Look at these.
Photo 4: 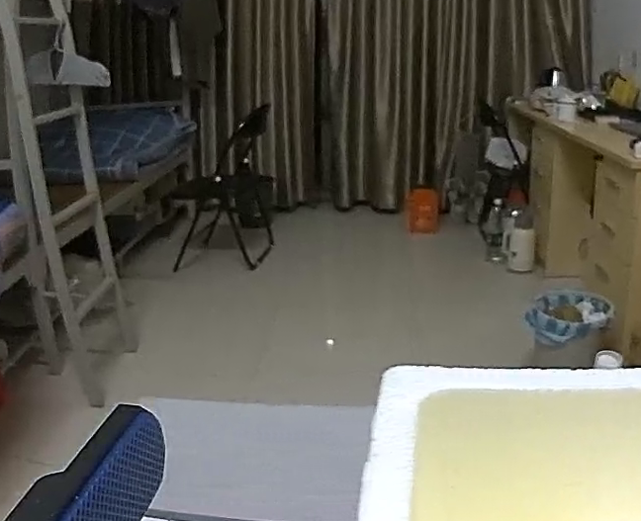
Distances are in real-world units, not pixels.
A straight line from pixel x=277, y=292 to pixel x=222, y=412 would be 7.0 feet long.
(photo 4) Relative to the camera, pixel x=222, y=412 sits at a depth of 1.7 feet.
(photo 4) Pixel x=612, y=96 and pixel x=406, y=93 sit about 4.3 feet from each other.
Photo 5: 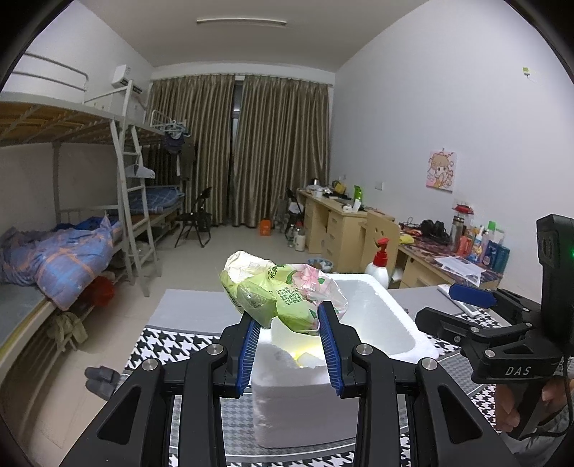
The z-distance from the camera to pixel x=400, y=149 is 5.8 feet.
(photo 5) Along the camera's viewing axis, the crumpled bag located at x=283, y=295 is 0.4 feet out.
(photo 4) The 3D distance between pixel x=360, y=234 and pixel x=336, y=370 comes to 4.8 feet.
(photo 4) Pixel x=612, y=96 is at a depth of 8.8 feet.
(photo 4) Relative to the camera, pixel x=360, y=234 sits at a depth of 11.1 feet.
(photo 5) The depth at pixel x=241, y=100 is 9.9 feet.
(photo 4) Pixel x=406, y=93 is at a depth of 11.8 feet.
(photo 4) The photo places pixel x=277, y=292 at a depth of 8.7 feet.
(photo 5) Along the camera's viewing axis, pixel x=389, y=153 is 6.4 feet out.
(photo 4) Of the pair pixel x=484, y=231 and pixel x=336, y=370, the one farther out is pixel x=484, y=231.
